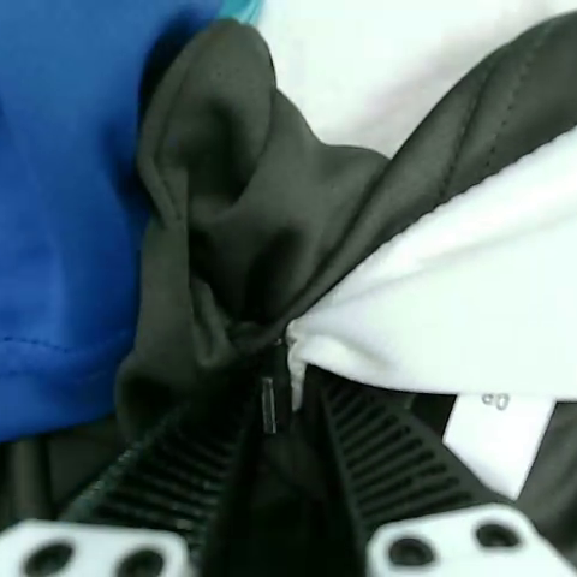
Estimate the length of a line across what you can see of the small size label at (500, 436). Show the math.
Actual size ≈ 1.8 cm
Opposite edges: (450, 418), (536, 450)
Size in pixels = √((536 − 450)² + (450 − 418)²) = 92 px
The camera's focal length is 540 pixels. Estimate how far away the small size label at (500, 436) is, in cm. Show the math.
Depth = focal length × actual size / size in pixels = 540 × 1.8 / 92 = 10.6 cm
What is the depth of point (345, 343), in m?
0.11
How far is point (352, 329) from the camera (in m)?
0.11
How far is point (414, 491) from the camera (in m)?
0.09
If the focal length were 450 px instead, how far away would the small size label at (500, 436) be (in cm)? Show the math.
Depth = focal length × actual size / size in pixels = 450 × 1.8 / 92 = 8.8 cm
